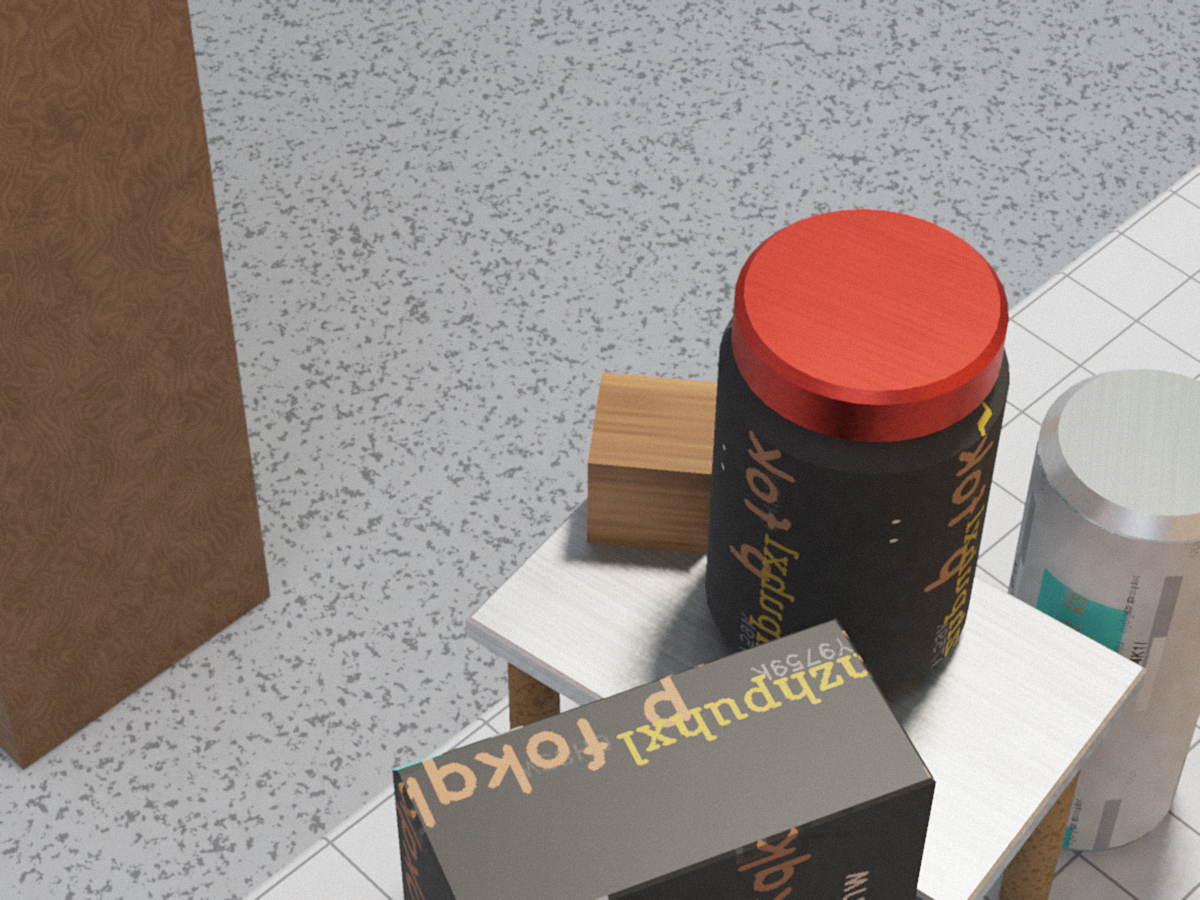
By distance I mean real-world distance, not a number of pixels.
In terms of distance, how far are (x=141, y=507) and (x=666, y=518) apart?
3.212 ft

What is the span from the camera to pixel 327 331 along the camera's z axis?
186.6 centimetres

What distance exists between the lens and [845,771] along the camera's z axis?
0.47 metres

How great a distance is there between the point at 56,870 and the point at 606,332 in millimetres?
556

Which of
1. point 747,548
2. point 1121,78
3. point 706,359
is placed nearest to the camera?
point 747,548

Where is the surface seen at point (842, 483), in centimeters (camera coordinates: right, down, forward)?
(4.9, 0.7, 53.3)

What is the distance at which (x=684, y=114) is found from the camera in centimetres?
202.3

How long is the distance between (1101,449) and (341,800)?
3.483 feet

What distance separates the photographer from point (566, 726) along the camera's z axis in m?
0.48

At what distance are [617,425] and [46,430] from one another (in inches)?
35.16

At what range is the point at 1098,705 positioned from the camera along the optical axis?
1.940ft

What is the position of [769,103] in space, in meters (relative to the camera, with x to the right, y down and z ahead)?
(0.131, -0.268, 2.032)

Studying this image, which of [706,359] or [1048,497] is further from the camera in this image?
[706,359]

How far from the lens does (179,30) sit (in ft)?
4.41

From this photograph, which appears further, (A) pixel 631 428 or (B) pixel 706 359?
(B) pixel 706 359

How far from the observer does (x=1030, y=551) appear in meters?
0.62

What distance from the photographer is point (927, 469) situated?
532 millimetres

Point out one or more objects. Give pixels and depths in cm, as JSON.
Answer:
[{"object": "can", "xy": [1122, 578], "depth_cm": 59.8}]
